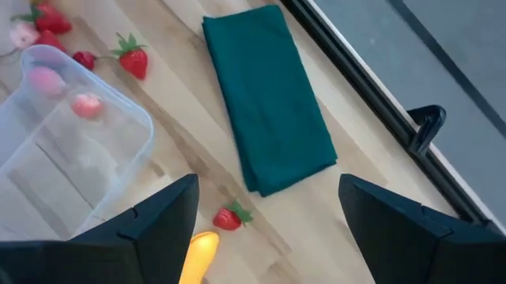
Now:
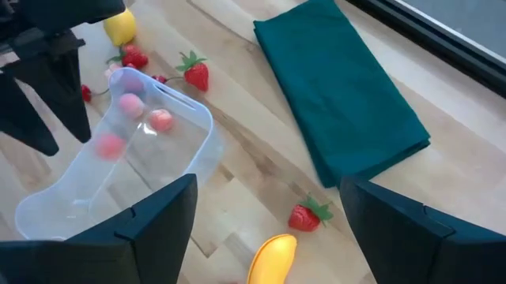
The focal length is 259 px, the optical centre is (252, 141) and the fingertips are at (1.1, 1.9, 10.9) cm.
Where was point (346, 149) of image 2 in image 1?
[272, 161]
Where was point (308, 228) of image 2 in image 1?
[231, 227]
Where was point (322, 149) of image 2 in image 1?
[252, 158]
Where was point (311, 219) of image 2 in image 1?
[234, 220]
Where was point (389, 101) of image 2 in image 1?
[312, 123]
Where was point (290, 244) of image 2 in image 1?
[213, 241]
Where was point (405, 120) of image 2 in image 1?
[322, 141]
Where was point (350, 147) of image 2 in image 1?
[276, 159]
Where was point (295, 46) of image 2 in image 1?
[241, 52]
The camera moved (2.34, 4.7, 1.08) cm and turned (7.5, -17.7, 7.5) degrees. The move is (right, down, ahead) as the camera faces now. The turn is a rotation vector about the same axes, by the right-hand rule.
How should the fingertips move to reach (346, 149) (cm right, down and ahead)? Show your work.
Match in image 1: (272, 161)
Lens distortion: small
Without the rotation = (272, 161) rotated by (-7.5, 17.7, -7.5) degrees = (364, 190)
Shift in y = 190 − 149 = 41 px
Pixels from centre = 190 − 141 = 49 px
Depth = (focal length × move down − pixels from centre × move ahead) ÷ shift = (259 × 4.7 − 49 × 1.08) ÷ 41 = (1217.3 − 52.92) ÷ 41 = 1164.38 ÷ 41 = 28.4 cm
Right of the camera = (x − centre x) × depth ÷ focal length = (346 − 252) × 28.4 ÷ 259 = 10.3 cm
Down from the camera = (y − centre y) × depth ÷ focal length = (149 − 141) × 28.4 ÷ 259 = 0.9 cm
From the fingertips = (right, down, depth) − fingertips = (10.3, 0.9, 28.4) − (1.1, 1.9, 10.9) = (9.2, -1.0, 17.5) cm
Between the fingers? no
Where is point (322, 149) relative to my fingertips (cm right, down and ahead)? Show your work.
Match in image 1: (252, 158)
Lens distortion: small
Without the rotation = (252, 158) rotated by (-7.5, 17.7, -7.5) degrees = (340, 189)
Shift in y = 189 − 149 = 40 px
Pixels from centre = 189 − 141 = 48 px
Depth = (focal length × move down − pixels from centre × move ahead) ÷ shift = (259 × 4.7 − 48 × 1.08) ÷ 40 = (1217.3 − 51.84) ÷ 40 = 1165.46 ÷ 40 = 29.1 cm
Right of the camera = (x − centre x) × depth ÷ focal length = (322 − 252) × 29.1 ÷ 259 = 7.9 cm
Down from the camera = (y − centre y) × depth ÷ focal length = (149 − 141) × 29.1 ÷ 259 = 0.9 cm
From the fingertips = (right, down, depth) − fingertips = (7.9, 0.9, 29.1) − (1.1, 1.9, 10.9) = (6.8, -1.0, 18.2) cm
Between the fingers? no
